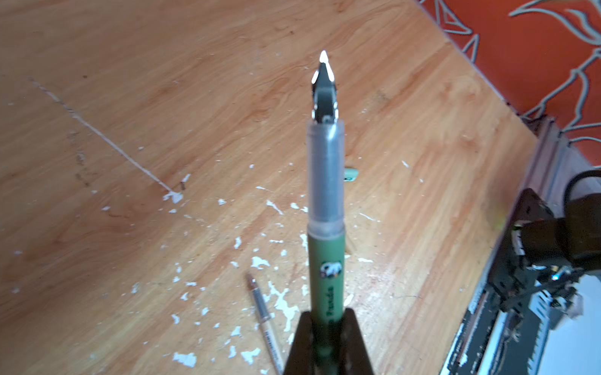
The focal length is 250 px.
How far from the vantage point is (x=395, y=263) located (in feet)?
1.044

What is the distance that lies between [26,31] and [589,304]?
83.0cm

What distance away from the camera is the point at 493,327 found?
333mm

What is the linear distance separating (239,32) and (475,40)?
19.87 inches

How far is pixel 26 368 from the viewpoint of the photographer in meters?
0.218

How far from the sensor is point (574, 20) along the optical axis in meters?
0.395

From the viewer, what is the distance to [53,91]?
273 mm

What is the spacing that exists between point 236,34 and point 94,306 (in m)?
0.320

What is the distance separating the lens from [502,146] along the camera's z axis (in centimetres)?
43.1

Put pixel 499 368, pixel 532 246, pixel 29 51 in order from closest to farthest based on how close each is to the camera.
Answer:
pixel 29 51, pixel 499 368, pixel 532 246

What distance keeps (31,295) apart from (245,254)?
0.548ft

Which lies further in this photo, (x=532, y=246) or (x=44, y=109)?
(x=532, y=246)

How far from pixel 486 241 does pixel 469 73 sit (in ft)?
1.003

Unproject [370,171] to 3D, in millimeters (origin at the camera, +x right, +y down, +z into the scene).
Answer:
(99, -21, 345)

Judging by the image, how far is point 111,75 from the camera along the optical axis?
0.291 m

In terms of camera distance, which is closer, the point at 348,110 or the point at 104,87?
the point at 104,87

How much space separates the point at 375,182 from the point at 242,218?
0.587 ft

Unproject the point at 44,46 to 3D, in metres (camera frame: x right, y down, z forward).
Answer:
(-0.260, -0.136, 0.282)

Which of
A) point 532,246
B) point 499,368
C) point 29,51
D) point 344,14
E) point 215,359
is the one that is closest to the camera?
point 215,359

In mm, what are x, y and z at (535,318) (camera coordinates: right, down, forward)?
(347, 181, 351)

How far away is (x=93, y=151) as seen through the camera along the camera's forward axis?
10.55 inches

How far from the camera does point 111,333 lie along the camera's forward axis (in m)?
0.235

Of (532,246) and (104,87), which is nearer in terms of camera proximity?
(104,87)
